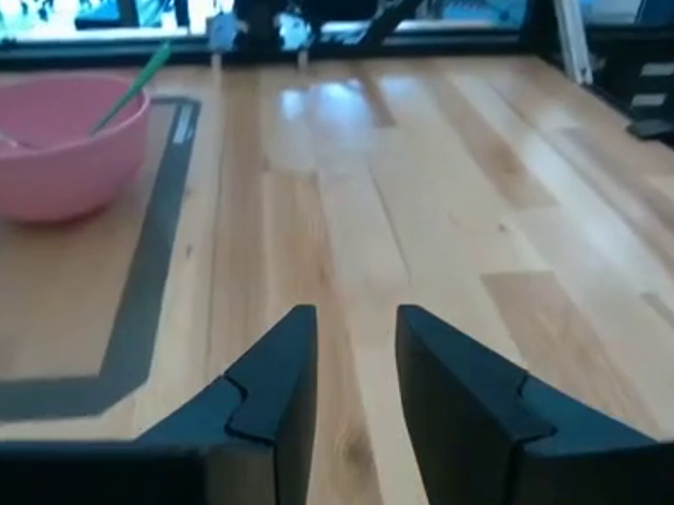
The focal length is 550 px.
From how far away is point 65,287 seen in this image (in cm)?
33.3

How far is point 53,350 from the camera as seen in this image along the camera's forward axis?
11.44 inches

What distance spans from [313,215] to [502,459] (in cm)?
34.9

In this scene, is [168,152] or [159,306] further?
[168,152]

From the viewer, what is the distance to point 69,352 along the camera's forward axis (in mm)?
290

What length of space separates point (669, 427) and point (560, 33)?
56.8 centimetres

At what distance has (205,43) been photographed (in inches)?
27.88

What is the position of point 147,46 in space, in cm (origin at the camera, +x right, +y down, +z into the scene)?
(-25.0, -27.2, 70.8)

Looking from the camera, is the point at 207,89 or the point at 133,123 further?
the point at 207,89

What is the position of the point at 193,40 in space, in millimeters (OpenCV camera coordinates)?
(-193, -286, 725)

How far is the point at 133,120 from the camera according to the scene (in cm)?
36.2

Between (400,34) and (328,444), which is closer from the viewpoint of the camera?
(328,444)

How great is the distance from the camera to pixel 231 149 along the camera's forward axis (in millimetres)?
496

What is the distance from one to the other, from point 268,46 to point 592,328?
1.742ft

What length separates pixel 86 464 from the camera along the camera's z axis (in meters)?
0.035

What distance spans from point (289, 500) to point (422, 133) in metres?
0.488

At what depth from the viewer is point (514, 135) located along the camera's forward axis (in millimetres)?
531

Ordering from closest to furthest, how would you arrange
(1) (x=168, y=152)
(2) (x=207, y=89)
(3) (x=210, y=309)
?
(3) (x=210, y=309) → (1) (x=168, y=152) → (2) (x=207, y=89)

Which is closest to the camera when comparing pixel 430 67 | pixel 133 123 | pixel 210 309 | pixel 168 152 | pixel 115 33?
pixel 210 309

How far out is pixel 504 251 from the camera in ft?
1.235

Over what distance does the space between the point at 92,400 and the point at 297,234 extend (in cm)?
17.5

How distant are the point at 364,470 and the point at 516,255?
0.193 m

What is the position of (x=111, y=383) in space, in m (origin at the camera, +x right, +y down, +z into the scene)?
(-0.114, 0.066, 0.275)
